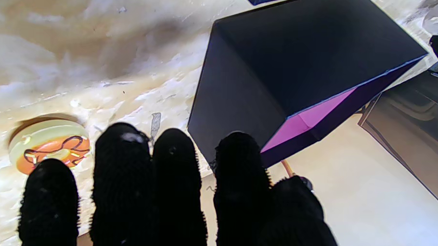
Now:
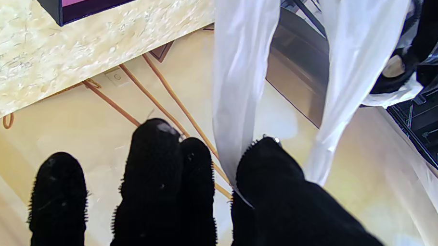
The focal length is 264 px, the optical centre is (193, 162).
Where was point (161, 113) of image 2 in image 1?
hidden
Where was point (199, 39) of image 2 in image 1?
hidden
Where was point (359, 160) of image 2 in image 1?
out of view
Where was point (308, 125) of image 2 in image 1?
out of view
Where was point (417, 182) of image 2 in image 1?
out of view
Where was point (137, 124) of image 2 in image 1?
hidden
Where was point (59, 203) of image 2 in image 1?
on the gripper
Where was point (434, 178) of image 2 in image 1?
out of view
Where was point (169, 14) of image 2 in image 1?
hidden
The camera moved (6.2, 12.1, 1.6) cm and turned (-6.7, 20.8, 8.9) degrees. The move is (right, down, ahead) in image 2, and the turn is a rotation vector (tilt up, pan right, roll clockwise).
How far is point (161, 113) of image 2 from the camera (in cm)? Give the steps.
Same point in image 1: hidden, so can't triangulate
Depth ≈ 56.8 cm
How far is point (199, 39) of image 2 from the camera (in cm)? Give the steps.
Same point in image 1: hidden, so can't triangulate
Depth ≈ 68.9 cm
